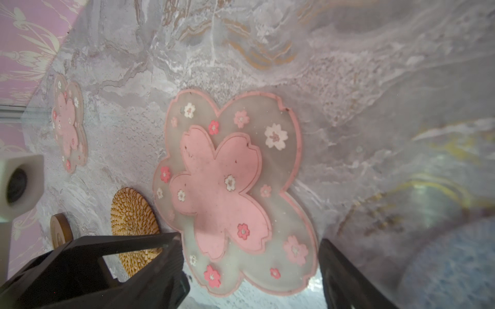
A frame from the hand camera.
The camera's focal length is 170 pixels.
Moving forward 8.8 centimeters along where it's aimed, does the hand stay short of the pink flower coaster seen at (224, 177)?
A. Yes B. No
B
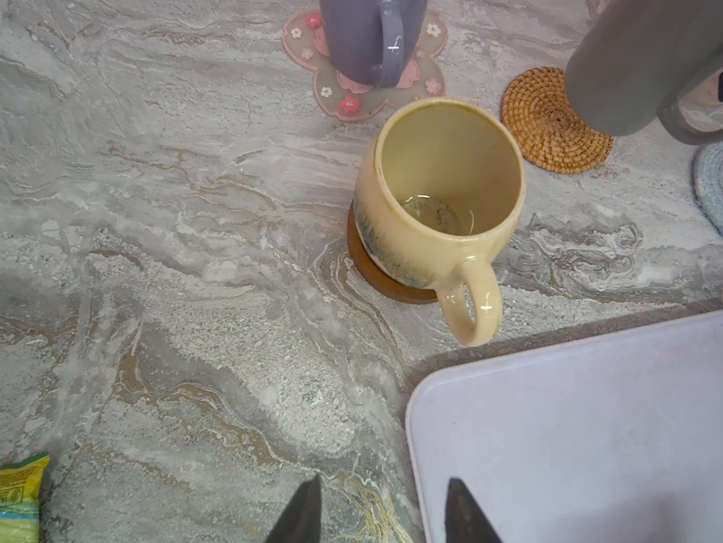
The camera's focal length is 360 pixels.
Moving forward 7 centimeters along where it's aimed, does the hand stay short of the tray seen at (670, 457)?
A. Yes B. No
A
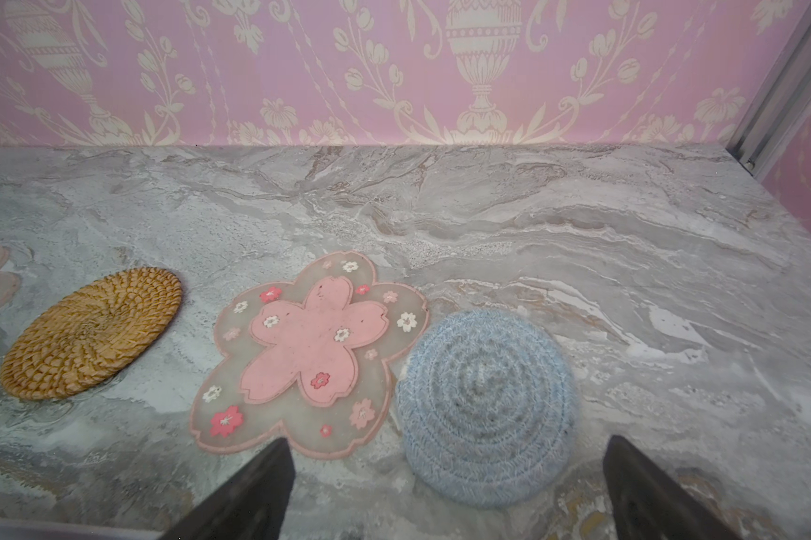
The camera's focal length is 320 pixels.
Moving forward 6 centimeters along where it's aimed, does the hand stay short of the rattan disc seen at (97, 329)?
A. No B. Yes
B
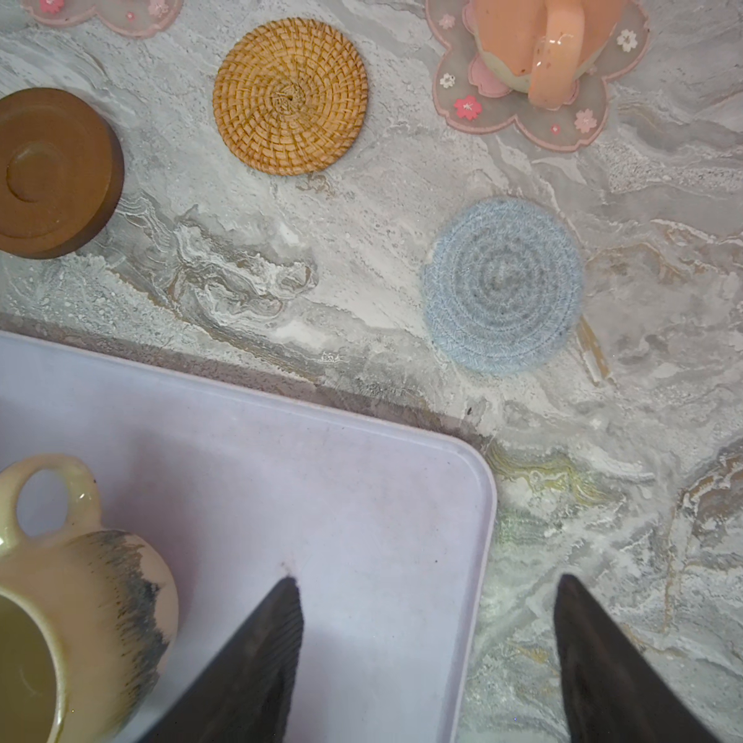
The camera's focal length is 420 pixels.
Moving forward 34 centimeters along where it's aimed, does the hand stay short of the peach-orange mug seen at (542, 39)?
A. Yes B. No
B
